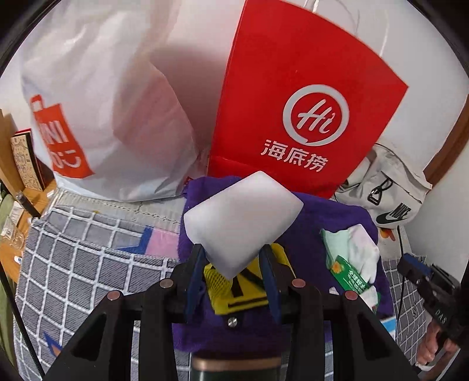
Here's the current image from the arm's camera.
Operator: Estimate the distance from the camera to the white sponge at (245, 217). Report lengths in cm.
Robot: Estimated at 11.4 cm.
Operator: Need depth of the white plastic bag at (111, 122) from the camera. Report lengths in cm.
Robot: About 10.1 cm.
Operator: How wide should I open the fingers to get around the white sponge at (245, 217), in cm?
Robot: I'd estimate 4.7 cm.
